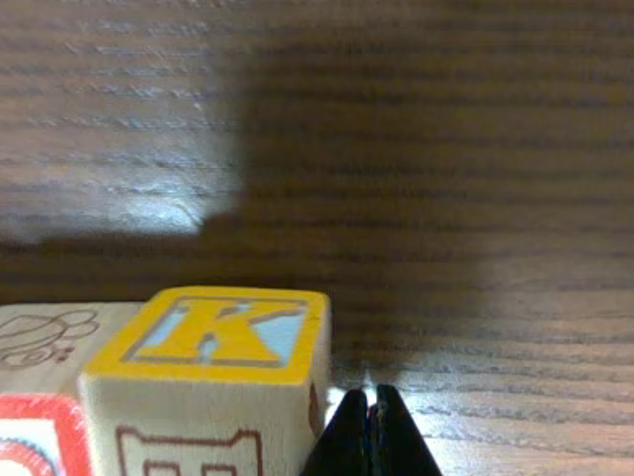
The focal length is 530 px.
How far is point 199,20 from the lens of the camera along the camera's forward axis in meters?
0.087

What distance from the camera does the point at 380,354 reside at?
10.1 cm

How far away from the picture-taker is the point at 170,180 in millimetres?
95

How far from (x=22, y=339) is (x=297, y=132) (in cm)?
5.9

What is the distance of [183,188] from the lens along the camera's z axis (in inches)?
3.73

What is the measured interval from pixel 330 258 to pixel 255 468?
1.48 inches

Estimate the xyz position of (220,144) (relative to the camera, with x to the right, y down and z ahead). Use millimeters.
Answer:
(-16, -16, 92)

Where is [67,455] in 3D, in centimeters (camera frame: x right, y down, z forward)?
(-3.8, 3.3, 8.3)

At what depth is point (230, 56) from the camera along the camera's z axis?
8.8 centimetres

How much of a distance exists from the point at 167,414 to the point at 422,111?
6.2cm

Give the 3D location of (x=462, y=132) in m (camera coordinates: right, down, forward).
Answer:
(0.025, -0.018, 0.089)

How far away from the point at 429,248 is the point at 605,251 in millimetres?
33

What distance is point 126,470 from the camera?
0.079m

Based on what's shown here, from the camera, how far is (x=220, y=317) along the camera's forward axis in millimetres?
89

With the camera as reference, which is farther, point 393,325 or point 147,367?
point 393,325

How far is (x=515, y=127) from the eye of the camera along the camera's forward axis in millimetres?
88

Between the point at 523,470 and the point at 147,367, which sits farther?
the point at 523,470

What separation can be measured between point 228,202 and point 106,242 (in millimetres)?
24

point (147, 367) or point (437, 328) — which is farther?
point (437, 328)

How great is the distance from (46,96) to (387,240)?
0.063 meters

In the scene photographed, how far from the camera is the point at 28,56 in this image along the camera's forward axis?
0.090 meters
